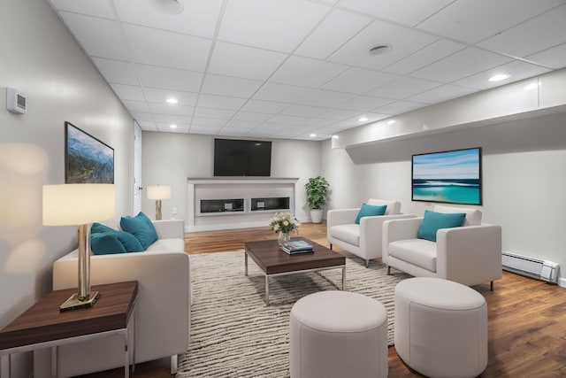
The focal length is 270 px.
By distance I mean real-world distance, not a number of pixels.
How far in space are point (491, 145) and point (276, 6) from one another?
3.59 m

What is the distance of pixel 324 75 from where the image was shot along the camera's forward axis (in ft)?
9.82

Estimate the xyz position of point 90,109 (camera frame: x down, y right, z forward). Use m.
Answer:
(-0.79, -1.91, 2.64)

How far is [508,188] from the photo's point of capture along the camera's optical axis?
11.7ft

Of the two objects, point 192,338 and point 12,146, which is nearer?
point 12,146

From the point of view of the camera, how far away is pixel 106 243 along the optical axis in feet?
6.05

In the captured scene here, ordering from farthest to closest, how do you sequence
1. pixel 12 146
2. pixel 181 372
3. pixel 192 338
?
pixel 192 338 → pixel 181 372 → pixel 12 146

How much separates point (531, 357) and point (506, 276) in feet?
6.28

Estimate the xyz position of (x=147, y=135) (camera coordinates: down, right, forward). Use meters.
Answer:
(-1.25, -3.20, 6.27)

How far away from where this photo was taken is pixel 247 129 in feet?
19.9

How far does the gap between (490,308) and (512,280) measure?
43.2 inches

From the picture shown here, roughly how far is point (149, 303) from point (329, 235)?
3.26 metres

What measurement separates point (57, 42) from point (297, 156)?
20.3 feet

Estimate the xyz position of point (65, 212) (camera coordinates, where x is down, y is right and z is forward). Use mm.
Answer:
(112, -1058, 1296)

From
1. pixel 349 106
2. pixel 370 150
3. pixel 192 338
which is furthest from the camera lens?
pixel 370 150

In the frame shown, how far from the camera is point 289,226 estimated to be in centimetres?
312

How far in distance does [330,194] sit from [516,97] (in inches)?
190

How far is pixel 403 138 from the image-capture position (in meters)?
4.97

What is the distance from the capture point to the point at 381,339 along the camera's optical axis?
147 cm

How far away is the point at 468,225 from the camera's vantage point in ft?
10.2

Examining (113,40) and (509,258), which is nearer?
(113,40)

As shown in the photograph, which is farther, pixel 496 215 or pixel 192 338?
pixel 496 215

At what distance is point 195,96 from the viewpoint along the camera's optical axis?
3.67 meters
